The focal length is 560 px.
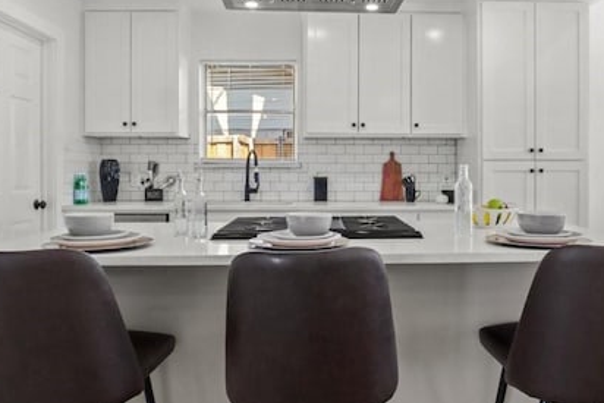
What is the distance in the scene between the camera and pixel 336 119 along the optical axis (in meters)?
4.28

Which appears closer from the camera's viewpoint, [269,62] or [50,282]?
[50,282]

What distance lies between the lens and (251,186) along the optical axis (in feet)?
15.1

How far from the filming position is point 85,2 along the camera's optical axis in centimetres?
429

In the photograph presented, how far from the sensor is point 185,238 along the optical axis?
1958 mm

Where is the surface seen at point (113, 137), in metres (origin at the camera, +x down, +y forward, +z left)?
(-0.52, 4.53, 1.48)

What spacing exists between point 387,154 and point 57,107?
249cm

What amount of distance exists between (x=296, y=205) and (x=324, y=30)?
135 centimetres

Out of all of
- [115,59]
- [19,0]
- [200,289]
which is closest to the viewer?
[200,289]

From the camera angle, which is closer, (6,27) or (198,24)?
(6,27)

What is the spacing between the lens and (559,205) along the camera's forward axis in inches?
158

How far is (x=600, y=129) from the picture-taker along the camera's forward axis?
4471 mm

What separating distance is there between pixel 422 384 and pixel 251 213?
2382 mm

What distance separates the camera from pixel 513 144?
13.1 ft

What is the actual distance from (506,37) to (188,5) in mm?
2418

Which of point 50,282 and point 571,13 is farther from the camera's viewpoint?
point 571,13

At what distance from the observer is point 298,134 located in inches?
184

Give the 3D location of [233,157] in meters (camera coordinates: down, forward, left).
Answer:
(-0.37, 4.72, 0.56)

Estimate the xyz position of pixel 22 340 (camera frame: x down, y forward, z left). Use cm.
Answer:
(32, 136, 64)

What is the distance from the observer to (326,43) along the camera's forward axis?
4.23 m

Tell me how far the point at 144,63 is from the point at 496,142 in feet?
8.81

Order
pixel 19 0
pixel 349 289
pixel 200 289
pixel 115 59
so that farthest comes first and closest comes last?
pixel 115 59, pixel 19 0, pixel 200 289, pixel 349 289

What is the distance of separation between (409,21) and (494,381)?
307 centimetres
